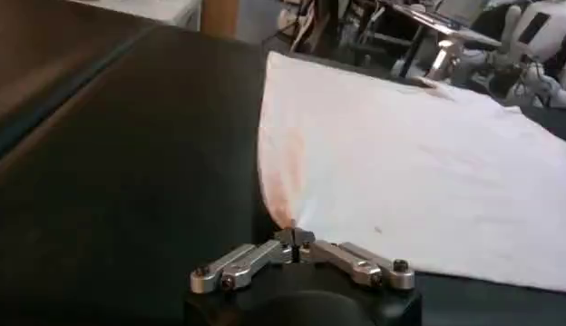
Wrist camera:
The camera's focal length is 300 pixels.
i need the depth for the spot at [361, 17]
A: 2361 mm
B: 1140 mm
A: 2361 mm
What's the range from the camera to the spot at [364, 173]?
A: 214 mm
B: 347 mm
B: 347 mm
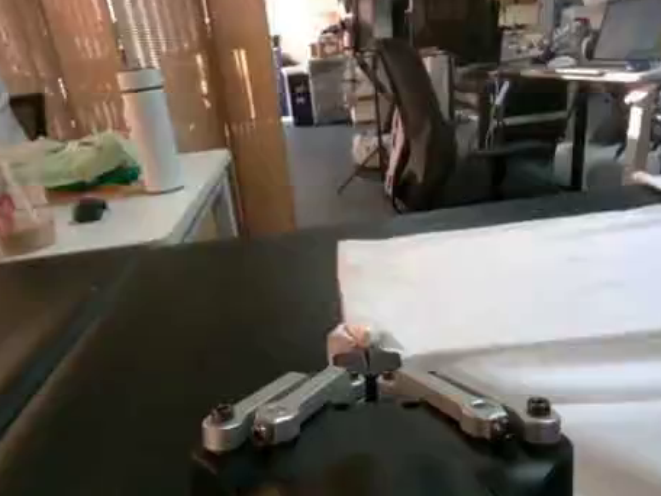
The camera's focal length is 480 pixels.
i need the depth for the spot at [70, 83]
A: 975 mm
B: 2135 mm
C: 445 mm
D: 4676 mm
B: 2135 mm
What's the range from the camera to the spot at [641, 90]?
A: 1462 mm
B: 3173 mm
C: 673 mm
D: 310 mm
A: 1462 mm
